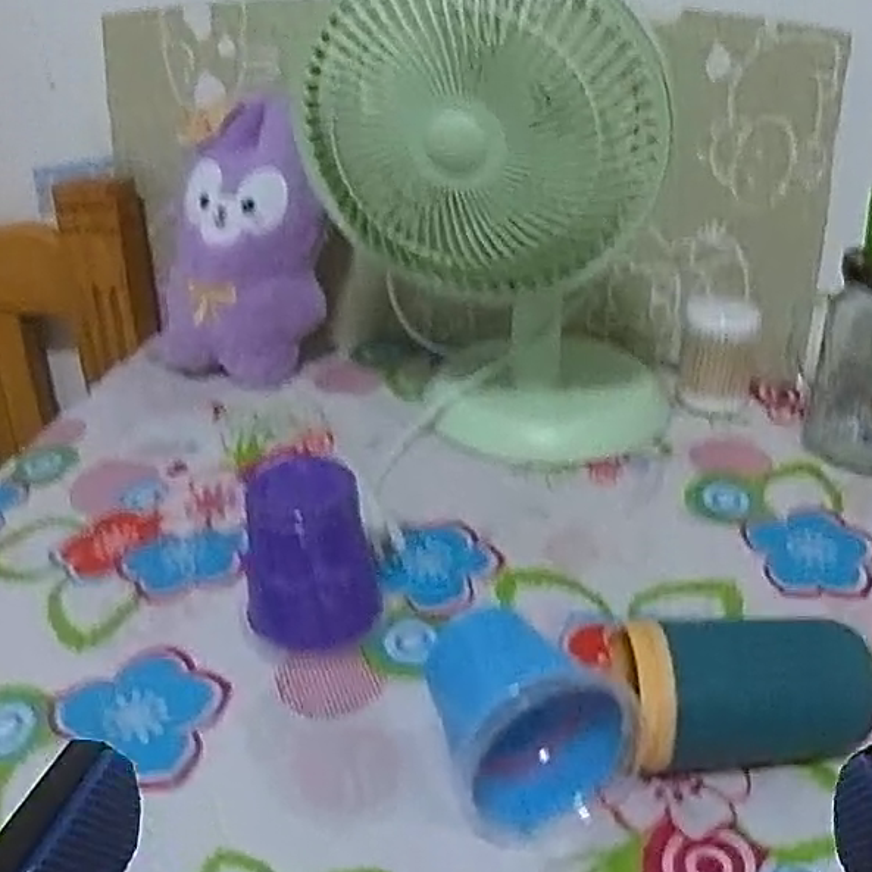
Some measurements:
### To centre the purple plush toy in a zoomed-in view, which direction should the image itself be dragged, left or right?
right

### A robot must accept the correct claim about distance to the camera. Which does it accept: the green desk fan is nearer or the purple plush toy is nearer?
the green desk fan is nearer

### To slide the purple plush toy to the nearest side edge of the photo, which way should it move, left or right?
left

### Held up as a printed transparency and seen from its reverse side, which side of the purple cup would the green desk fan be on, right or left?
left

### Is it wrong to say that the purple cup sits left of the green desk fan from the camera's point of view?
no

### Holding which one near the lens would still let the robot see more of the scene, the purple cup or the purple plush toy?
the purple cup

